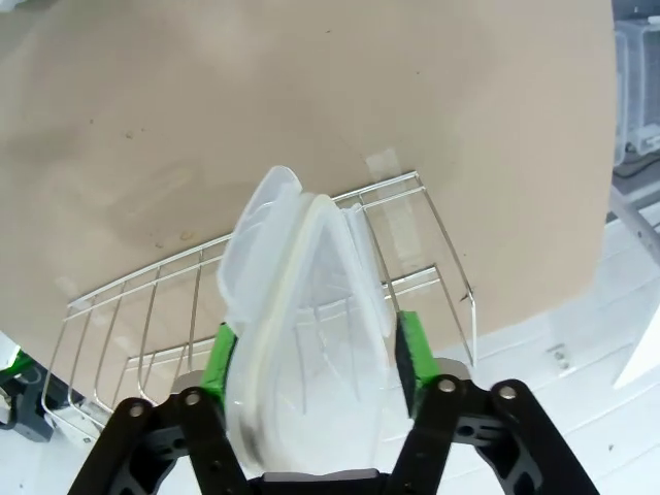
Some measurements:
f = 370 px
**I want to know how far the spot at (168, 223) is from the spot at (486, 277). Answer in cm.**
23.8 cm

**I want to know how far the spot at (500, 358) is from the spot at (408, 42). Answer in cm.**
139.7 cm

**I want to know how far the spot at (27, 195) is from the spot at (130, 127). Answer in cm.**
11.1 cm

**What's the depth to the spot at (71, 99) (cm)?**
Maybe 16.9 cm.

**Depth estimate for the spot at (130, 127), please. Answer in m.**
Its depth is about 0.186 m.

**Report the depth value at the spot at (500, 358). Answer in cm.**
It's about 131.8 cm away.

